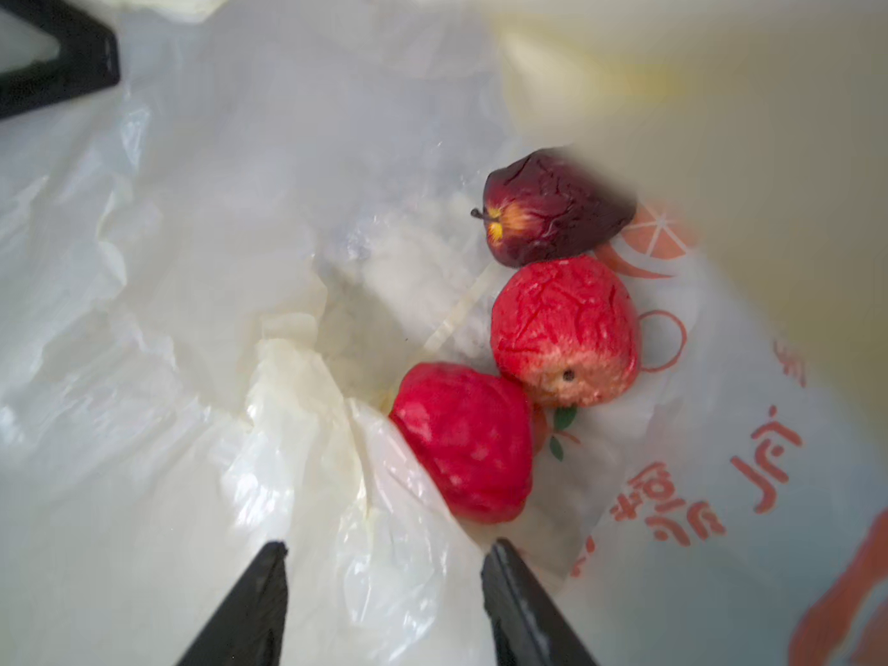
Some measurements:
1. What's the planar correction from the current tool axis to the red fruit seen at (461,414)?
Move the gripper 0.03 meters right and 0.03 meters down.
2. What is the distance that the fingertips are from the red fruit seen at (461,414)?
That's about 0.10 meters.
